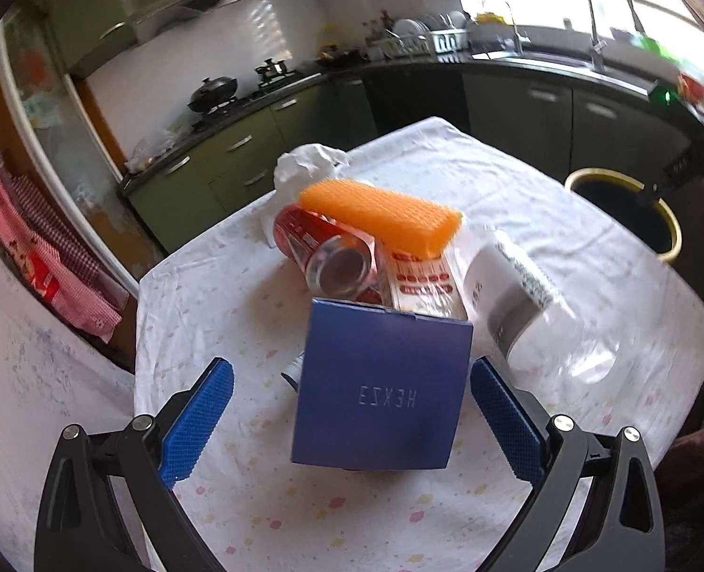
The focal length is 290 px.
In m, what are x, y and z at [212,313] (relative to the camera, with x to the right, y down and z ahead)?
(-0.163, 0.033, 0.313)

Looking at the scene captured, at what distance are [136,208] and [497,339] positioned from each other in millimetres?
1575

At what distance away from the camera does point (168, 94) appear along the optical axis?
4.048ft

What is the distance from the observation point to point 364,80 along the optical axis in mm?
1127

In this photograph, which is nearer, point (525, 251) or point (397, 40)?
point (525, 251)

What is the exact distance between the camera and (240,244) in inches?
15.58

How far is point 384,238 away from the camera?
0.704 feet

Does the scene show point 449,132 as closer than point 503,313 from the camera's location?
No

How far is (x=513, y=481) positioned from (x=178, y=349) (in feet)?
1.134

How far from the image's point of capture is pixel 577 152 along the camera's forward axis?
1.895 ft

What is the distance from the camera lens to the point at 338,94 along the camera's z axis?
1.371 m

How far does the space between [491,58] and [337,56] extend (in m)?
1.040

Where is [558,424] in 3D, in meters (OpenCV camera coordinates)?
(0.060, 0.041, 0.062)

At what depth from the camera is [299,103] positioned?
1.307m

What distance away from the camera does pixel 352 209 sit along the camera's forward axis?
0.751 ft

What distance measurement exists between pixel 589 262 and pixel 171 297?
0.507 metres

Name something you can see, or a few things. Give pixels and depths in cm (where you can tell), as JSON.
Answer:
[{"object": "clear plastic bottle", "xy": [521, 297]}, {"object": "red-and-white carton", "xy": [426, 287], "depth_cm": 20.4}, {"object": "red can", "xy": [332, 259], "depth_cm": 23.1}, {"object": "blue box", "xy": [381, 391], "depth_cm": 11.8}, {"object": "white tablecloth", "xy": [218, 301], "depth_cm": 32.3}, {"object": "orange sponge", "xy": [384, 216], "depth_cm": 21.1}]

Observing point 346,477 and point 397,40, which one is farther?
point 397,40
